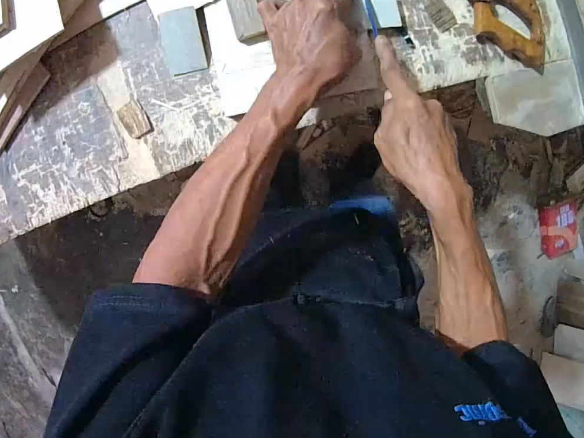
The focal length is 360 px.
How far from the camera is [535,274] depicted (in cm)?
146.9

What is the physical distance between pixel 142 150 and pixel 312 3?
10.19 inches

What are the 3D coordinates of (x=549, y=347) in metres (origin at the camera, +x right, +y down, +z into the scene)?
(1.474, 0.758, 1.611)

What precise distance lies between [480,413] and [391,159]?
0.223 meters

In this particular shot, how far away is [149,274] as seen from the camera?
271 mm

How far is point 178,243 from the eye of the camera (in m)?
0.269

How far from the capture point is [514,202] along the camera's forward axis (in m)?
1.348

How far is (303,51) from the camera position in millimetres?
294

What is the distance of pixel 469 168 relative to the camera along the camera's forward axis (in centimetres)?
131.2

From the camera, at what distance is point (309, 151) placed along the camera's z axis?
4.124 ft

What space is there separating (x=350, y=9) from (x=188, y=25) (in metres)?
0.179

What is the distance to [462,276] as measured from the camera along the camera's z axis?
0.297m

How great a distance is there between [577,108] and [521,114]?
0.392 feet

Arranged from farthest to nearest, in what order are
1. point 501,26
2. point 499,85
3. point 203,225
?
point 499,85, point 501,26, point 203,225

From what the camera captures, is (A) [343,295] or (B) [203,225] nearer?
(B) [203,225]

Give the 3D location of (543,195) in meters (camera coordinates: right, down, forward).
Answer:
(1.114, -0.093, 1.330)

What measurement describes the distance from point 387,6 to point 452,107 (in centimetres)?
104.8

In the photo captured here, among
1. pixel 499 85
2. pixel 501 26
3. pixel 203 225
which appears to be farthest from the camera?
pixel 499 85

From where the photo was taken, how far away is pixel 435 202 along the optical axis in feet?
0.968

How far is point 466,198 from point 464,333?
4.98 inches

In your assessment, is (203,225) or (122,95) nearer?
(203,225)

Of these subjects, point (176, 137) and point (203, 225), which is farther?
point (176, 137)

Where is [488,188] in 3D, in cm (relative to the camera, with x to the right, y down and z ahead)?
(81.0, -11.8, 133.9)
